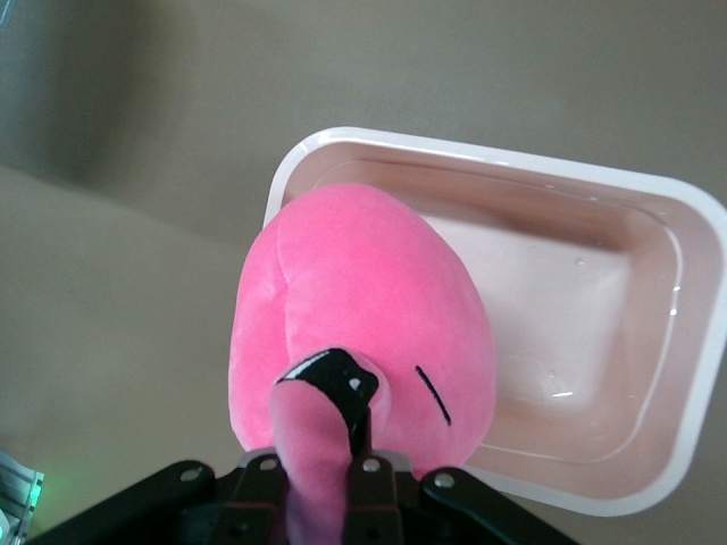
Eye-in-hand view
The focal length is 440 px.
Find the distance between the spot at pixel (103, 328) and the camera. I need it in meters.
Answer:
0.54 meters from the camera.
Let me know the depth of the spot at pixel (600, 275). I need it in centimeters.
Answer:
42 centimeters or so.
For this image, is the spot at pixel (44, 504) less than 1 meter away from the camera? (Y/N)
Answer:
Y
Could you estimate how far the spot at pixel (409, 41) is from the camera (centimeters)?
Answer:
That's 45 centimeters.
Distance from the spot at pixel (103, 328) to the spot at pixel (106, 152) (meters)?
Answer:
~0.22 meters
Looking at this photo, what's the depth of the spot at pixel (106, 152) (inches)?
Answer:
It's 21 inches away.
